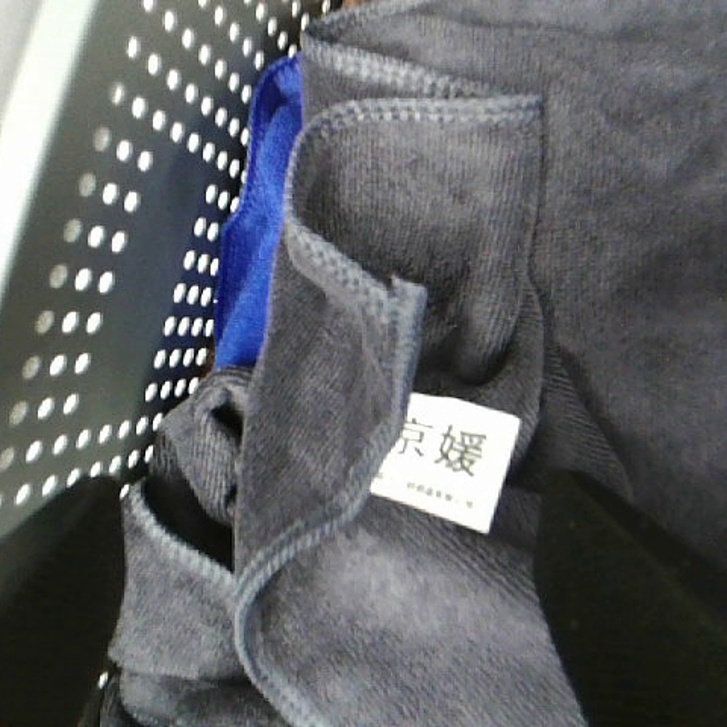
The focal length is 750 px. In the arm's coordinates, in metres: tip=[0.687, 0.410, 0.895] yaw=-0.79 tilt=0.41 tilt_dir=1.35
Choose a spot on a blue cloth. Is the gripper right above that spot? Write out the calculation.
Blue cloth: pixel (250, 243)
Spot straight below the gripper: (365, 475)
Error right in the image ≈ -0.046 m
Error up in the image ≈ 0.055 m
Image right, in the arm's axes = (cos(yaw), sin(yaw)) = (cos(-0.79), sin(-0.79)) = (0.704, -0.710)
Image up, in the arm's axes = (-sin(yaw), cos(yaw)) = (0.710, 0.704)
Move = error right × image right + error up × image up = -0.046 × (0.704, -0.710) + 0.055 × (0.710, 0.704) = (0.007, 0.071) m
Target = tip + move = (0.687, 0.410) + (0.007, 0.071) = (0.694, 0.481) m
Length of the move = √(0.007² + 0.071²) = 0.071 m
Lined up (within 0.02 m)? 0.071 ≥ 0.02, so no
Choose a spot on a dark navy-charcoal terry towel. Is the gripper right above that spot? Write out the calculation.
Dark navy-charcoal terry towel: pixel (452, 271)
Spot straight below the gripper: (365, 475)
Error right in the image ≈ 0.016 m
Error up in the image ≈ 0.045 m
Image right, in the arm's axes = (cos(yaw), sin(yaw)) = (cos(-0.79), sin(-0.79)) = (0.704, -0.710)
Image up, in the arm's axes = (-sin(yaw), cos(yaw)) = (0.710, 0.704)
Move = error right × image right + error up × image up = 0.016 × (0.704, -0.710) + 0.045 × (0.710, 0.704) = (0.043, 0.020) m
Target = tip + move = (0.687, 0.410) + (0.043, 0.020) = (0.730, 0.430) m
Length of the move = √(0.043² + 0.020²) = 0.047 m
Lined up (within 0.02 m)? 0.047 ≥ 0.02, so no
